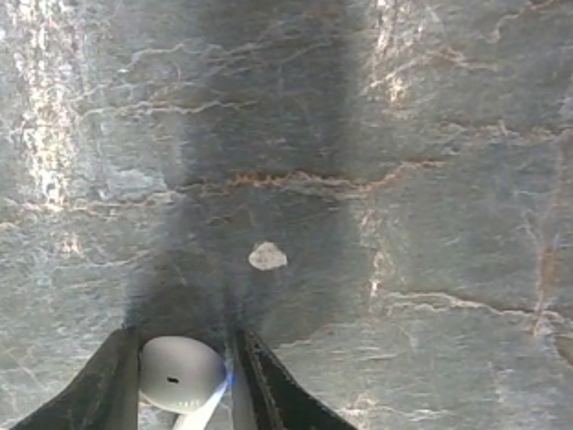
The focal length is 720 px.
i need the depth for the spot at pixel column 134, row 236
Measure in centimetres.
Around 14 cm
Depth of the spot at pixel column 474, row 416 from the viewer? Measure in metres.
Around 0.16 m
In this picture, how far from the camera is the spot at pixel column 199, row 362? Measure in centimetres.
Around 15 cm
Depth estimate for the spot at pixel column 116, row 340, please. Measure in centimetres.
Around 13 cm
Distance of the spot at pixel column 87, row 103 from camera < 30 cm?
Yep
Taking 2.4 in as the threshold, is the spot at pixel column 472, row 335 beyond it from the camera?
Yep
